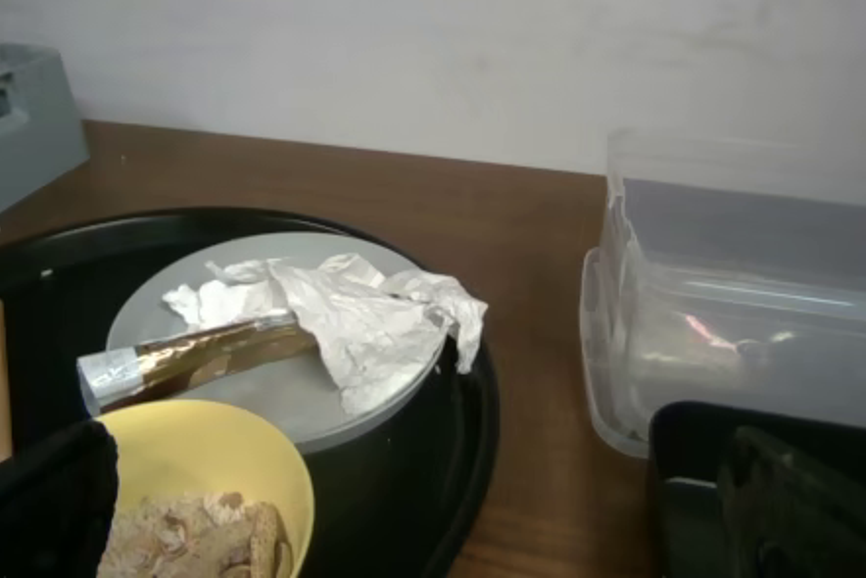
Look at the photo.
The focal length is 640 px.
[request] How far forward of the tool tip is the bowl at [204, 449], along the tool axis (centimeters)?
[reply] 12.5 centimeters
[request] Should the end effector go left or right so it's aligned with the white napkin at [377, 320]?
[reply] left
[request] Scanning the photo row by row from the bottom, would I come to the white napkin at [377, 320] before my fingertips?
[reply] no
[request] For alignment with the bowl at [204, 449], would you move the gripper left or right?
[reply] left
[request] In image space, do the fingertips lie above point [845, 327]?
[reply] no
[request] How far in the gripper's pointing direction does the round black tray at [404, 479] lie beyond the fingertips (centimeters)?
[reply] 14.5 centimeters
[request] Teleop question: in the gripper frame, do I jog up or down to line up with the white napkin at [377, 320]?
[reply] down
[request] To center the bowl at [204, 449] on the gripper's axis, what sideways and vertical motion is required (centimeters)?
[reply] left 8.6 centimeters / down 12.1 centimeters
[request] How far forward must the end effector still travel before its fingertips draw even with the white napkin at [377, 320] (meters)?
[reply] 0.200 meters
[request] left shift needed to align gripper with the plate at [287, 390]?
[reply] yes
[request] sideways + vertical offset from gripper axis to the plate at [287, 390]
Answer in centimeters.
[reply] left 6.9 centimeters / down 15.0 centimeters
